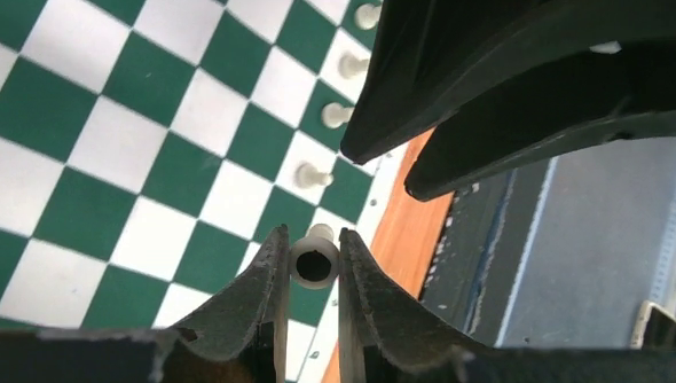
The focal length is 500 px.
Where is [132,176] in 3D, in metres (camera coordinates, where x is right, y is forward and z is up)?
(-0.105, 0.248, 0.008)

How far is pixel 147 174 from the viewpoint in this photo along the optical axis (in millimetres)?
253

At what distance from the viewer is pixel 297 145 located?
0.310 m

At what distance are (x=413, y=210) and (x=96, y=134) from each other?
233mm

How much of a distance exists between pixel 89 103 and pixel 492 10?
0.185m

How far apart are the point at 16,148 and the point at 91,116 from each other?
1.39 inches

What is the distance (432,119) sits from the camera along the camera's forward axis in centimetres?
16.6

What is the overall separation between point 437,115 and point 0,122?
7.35 inches

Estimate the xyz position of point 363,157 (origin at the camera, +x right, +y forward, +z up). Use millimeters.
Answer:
(9, 185, 13)

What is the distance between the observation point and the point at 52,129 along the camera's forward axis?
0.223m

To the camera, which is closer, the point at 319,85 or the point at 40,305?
the point at 40,305

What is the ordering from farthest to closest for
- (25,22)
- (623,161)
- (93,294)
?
(623,161)
(93,294)
(25,22)

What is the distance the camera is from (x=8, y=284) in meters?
0.219

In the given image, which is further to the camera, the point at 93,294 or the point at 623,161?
the point at 623,161

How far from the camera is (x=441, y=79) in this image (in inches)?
6.16

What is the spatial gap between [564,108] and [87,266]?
0.732ft

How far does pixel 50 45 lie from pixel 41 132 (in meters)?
0.040

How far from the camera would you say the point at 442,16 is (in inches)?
6.48

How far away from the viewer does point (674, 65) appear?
158 millimetres

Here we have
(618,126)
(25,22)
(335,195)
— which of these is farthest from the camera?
(335,195)

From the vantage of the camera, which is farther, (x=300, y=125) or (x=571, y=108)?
(x=300, y=125)

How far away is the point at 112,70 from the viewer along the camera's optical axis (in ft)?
0.777

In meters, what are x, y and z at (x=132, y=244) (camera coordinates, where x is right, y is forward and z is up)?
(-0.106, 0.252, -0.028)
